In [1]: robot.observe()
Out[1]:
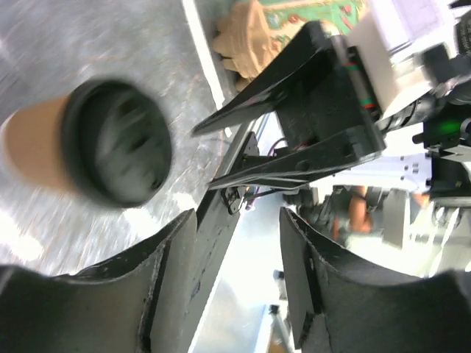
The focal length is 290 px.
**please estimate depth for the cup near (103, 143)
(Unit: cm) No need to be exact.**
16 centimetres

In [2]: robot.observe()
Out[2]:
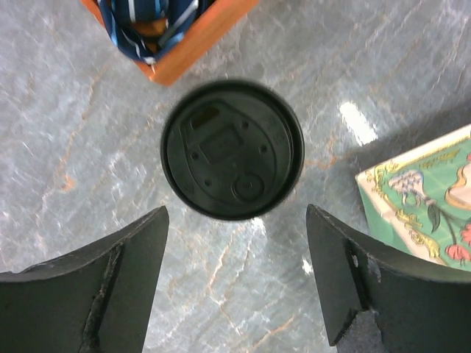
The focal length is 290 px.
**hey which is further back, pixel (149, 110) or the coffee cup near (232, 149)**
Pixel (149, 110)

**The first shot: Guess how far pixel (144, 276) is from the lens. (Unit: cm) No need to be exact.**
7 centimetres

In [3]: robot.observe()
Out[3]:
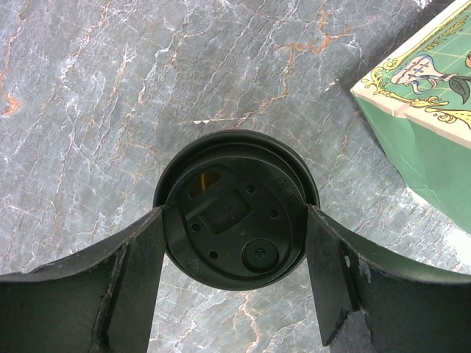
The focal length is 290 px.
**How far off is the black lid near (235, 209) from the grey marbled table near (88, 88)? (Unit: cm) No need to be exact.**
17 centimetres

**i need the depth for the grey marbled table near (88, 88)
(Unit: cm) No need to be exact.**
23 centimetres

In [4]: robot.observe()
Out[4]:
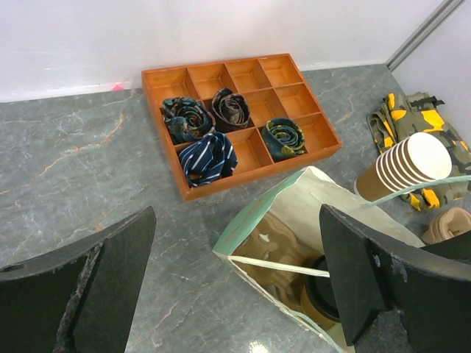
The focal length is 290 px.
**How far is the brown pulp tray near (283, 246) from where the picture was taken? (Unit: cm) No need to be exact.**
49 centimetres

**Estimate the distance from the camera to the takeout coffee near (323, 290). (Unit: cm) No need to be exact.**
37 centimetres

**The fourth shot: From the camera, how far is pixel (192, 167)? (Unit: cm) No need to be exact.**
48 centimetres

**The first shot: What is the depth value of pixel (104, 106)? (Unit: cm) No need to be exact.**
16 centimetres

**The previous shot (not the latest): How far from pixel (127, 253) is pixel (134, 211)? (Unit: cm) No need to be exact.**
17 centimetres

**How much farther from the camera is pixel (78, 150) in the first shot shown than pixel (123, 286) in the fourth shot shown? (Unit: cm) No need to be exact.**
5 centimetres

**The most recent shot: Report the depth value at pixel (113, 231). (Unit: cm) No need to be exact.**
11 centimetres

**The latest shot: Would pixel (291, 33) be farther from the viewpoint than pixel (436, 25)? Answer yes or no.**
No

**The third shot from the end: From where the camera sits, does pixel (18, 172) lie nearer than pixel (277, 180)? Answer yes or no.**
No

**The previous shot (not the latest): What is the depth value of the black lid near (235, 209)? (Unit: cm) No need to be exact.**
15 centimetres

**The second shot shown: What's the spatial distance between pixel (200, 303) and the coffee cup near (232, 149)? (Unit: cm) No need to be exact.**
21 centimetres

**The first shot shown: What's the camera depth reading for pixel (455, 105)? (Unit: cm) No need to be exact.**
24 centimetres

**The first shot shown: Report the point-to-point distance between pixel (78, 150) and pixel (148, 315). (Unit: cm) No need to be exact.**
12 centimetres

